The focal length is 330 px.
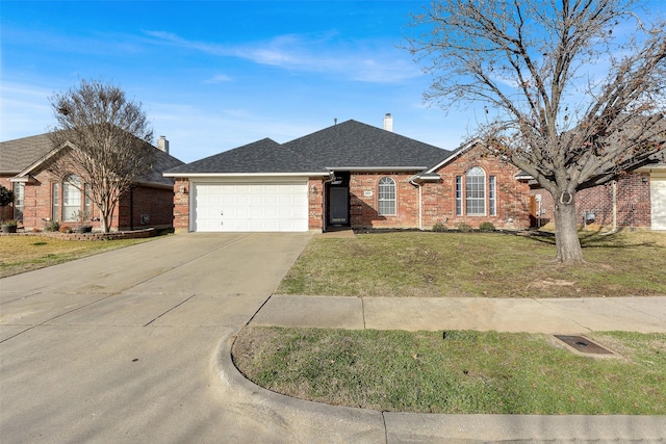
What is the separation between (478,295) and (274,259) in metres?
5.33

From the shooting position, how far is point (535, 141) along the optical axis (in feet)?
28.0

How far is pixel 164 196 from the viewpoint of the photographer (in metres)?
20.5

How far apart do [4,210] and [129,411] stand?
22582 millimetres

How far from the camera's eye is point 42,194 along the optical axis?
17109mm

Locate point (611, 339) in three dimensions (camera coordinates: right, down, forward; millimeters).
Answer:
(3453, 1459, 4035)

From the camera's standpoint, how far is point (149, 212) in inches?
745

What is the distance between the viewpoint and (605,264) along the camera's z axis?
813 centimetres

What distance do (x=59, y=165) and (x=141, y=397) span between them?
18.2m

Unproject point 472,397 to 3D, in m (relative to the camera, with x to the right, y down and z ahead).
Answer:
(1.21, 1.51, 2.80)

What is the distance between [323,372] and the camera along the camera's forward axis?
318cm

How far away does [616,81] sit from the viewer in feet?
25.3

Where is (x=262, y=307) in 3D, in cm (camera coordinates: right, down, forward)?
(-114, 139, 529)

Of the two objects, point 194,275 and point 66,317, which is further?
point 194,275

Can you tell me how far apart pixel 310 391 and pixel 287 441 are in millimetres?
459

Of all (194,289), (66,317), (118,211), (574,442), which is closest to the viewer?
(574,442)

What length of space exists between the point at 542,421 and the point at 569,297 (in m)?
4.36

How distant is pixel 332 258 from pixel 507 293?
434cm

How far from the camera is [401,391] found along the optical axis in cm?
288

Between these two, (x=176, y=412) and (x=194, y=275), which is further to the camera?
(x=194, y=275)

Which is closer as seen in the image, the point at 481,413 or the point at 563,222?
the point at 481,413

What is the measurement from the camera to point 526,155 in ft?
29.1

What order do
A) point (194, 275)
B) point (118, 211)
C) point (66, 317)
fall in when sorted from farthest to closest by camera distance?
point (118, 211), point (194, 275), point (66, 317)
